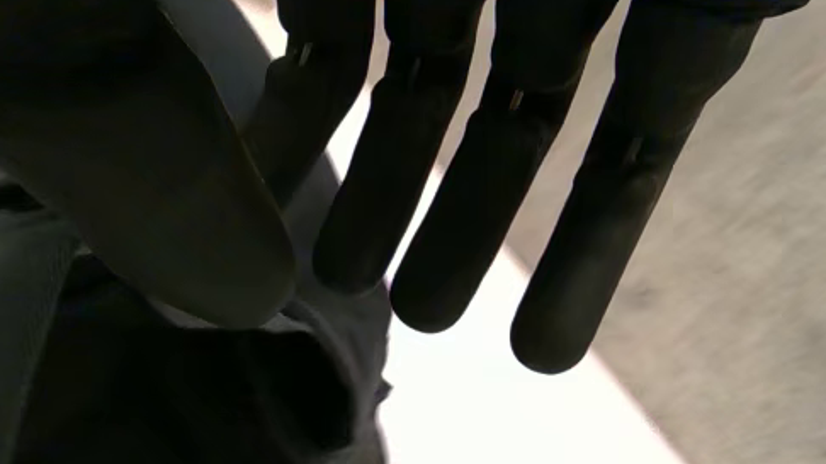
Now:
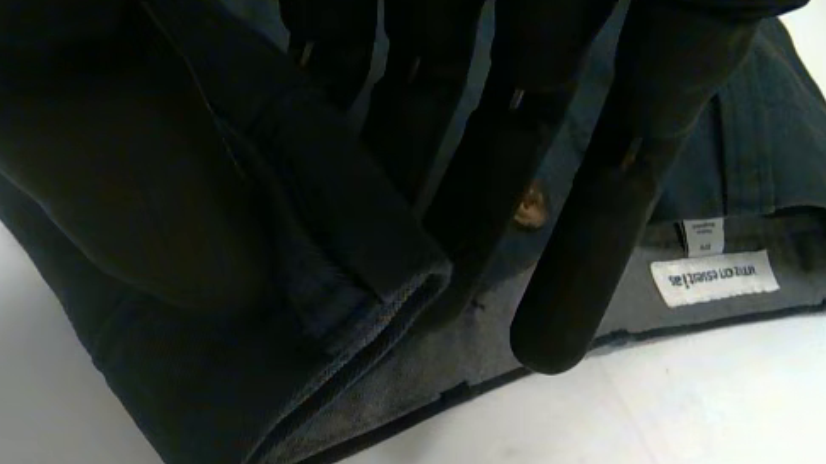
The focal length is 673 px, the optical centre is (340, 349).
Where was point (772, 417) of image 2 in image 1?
out of view
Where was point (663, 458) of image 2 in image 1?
out of view
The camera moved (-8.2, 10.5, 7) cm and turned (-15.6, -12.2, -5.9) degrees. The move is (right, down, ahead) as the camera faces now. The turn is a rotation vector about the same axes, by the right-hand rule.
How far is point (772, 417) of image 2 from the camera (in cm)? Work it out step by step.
Same point in image 1: out of view, so can't triangulate
Depth: about 23.5 cm
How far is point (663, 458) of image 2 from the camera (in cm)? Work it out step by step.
Same point in image 1: out of view, so can't triangulate
Depth: about 21.0 cm
